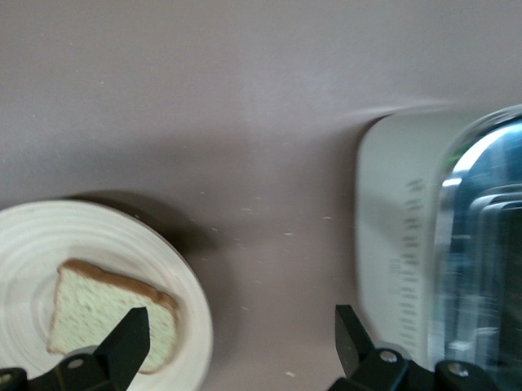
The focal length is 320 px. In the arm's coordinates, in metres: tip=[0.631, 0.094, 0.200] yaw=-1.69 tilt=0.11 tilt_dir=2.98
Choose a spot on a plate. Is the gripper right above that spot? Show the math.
Plate: pixel (46, 232)
Going straight down, the gripper lands at: (252, 210)
Offset right in the picture ≈ -0.219 m
Offset up in the picture ≈ -0.013 m
Picture right, in the arm's axes = (cos(yaw), sin(yaw)) = (cos(-1.69), sin(-1.69)) = (-0.119, -0.993)
Picture up, in the arm's axes = (-sin(yaw), cos(yaw)) = (0.993, -0.119)
Move = offset right * picture right + offset up * picture up = -0.219 * (-0.119, -0.993) + (-0.013) * (0.993, -0.119) = (0.013, 0.219) m
Goal = tip + move = (0.631, 0.094) + (0.013, 0.219) = (0.644, 0.313) m
Distance to move = sqrt(0.013^2 + 0.219^2) = 0.219 m
Lined up (within 0.02 m)? 0.219 >= 0.02, so no
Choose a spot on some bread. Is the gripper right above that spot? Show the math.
Bread: pixel (93, 297)
Going straight down, the gripper lands at: (252, 210)
Offset right in the picture ≈ -0.177 m
Offset up in the picture ≈ -0.089 m
Picture right, in the arm's axes = (cos(yaw), sin(yaw)) = (cos(-1.69), sin(-1.69)) = (-0.119, -0.993)
Picture up, in the arm's axes = (-sin(yaw), cos(yaw)) = (0.993, -0.119)
Move = offset right * picture right + offset up * picture up = -0.177 * (-0.119, -0.993) + (-0.089) * (0.993, -0.119) = (-0.067, 0.186) m
Goal = tip + move = (0.631, 0.094) + (-0.067, 0.186) = (0.564, 0.280) m
Distance to move = sqrt((-0.067)^2 + 0.186^2) = 0.198 m
Lined up (within 0.02 m)? 0.198 >= 0.02, so no
